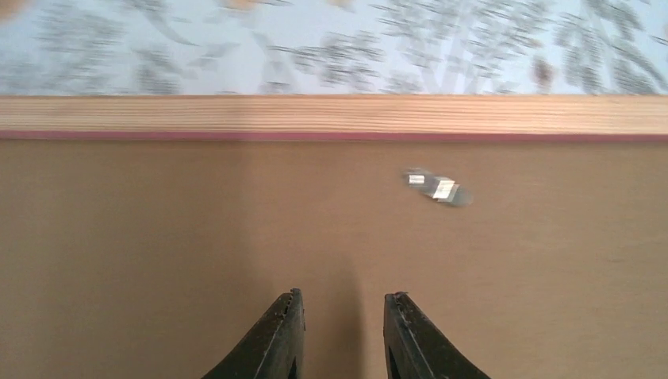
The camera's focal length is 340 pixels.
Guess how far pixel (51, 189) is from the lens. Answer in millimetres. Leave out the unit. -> 148
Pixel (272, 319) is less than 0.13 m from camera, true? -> yes
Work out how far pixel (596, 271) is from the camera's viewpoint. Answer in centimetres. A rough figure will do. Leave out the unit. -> 12
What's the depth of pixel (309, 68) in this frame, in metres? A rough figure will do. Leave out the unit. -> 0.15
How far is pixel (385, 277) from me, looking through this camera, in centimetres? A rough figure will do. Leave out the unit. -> 13
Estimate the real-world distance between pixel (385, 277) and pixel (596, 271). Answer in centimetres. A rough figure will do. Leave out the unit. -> 8
